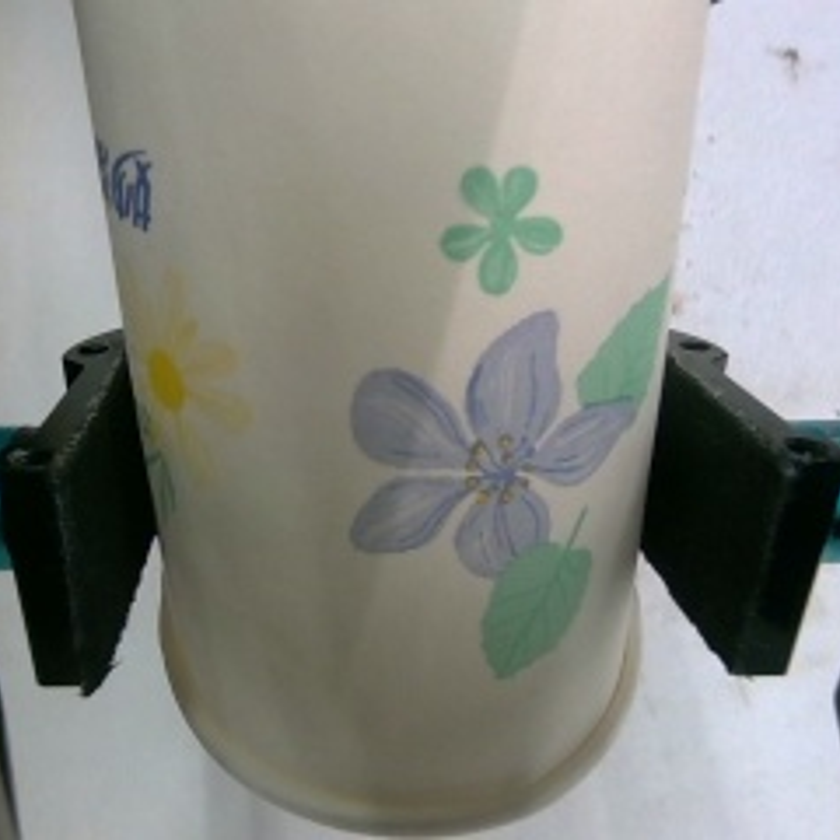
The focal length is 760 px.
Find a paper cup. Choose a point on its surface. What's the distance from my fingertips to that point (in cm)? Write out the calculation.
Where the fingertips would meet: at (385, 463), depth ≈ 11.2 cm
Paper cup: at (393, 166), depth ≈ 6.1 cm
Ahead = object depth - fingertip depth = 6.1 - 11.2 = -5.1 cm
Right of the fingertips ≈ -0.3 cm
Down from the fingertips ≈ -2.7 cm
Distance = √(ahead² + right² + down²) = √((-5.1)² + (-0.3)² + (-2.7)²) = 5.8 cm
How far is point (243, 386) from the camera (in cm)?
7.2
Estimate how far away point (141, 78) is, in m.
0.065
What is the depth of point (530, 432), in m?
0.073
